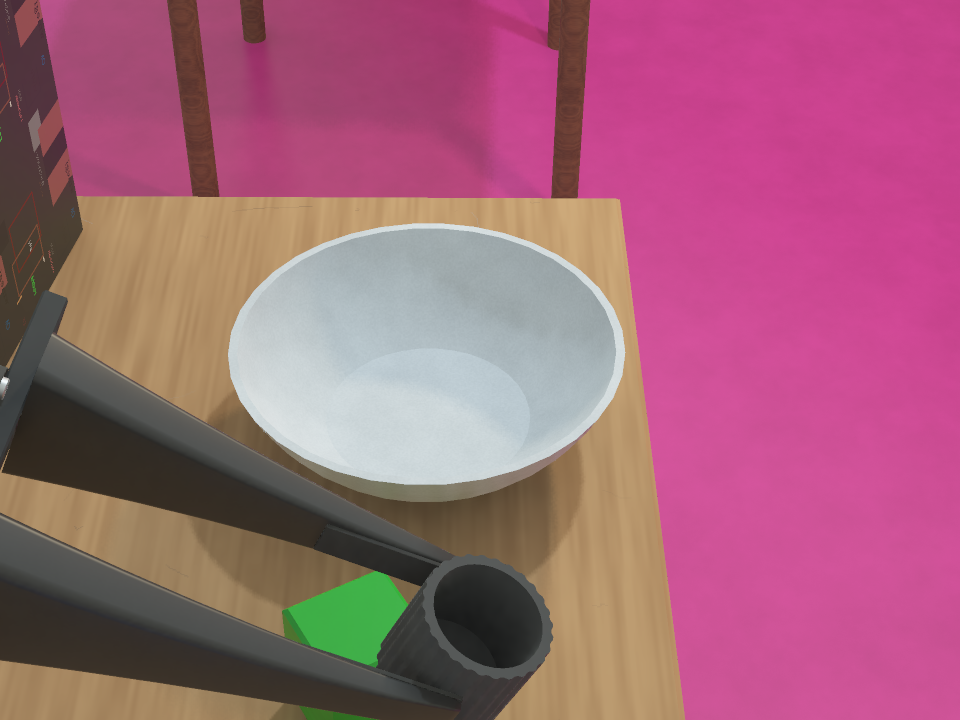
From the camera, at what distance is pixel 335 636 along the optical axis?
0.440 metres

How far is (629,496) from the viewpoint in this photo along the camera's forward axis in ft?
1.758

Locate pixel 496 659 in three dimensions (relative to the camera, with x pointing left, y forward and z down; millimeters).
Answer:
(-4, 370, 69)

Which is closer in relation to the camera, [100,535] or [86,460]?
[86,460]

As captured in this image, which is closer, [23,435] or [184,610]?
[184,610]

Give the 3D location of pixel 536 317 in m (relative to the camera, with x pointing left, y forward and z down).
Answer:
(-0.020, 0.574, -0.015)

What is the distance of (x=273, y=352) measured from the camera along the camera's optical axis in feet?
1.815

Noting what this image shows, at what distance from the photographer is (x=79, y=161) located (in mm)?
1802

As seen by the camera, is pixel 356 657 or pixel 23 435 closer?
pixel 23 435

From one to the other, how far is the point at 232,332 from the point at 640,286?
1.139 meters

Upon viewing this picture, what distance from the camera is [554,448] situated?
0.498 m

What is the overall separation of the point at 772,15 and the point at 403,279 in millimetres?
1588

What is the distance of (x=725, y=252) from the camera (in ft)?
5.550

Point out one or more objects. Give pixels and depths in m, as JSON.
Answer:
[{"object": "cap", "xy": [477, 627], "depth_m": 0.371}]

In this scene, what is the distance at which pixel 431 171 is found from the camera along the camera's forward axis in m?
1.796

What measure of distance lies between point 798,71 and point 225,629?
1745mm

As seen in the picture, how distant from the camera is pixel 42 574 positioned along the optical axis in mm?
308

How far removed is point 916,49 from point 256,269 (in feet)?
5.117
